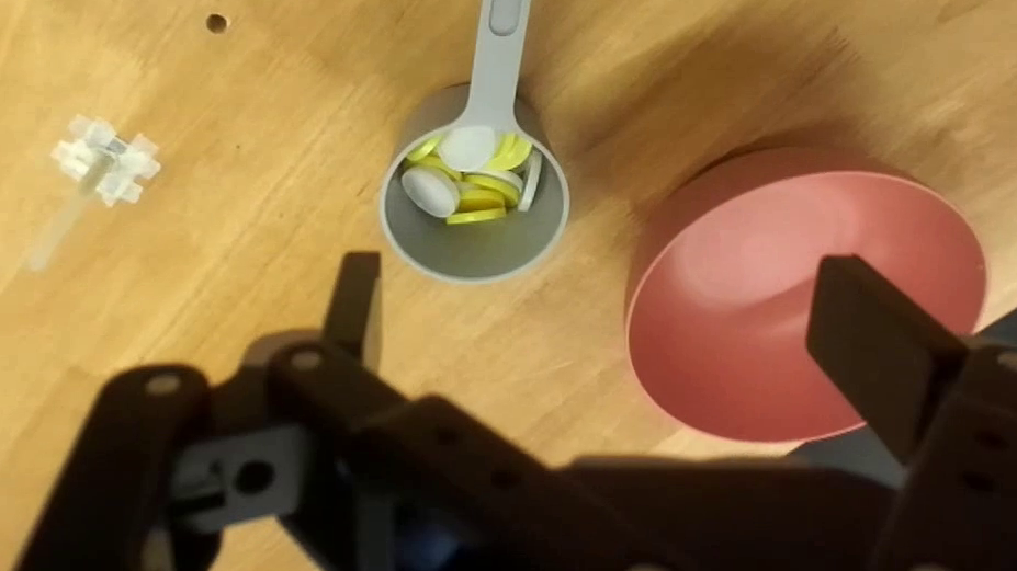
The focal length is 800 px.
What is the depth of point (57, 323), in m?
0.476
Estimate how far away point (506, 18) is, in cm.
32.0
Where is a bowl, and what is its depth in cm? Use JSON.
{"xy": [746, 335], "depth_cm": 46.1}
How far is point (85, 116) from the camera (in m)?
0.405
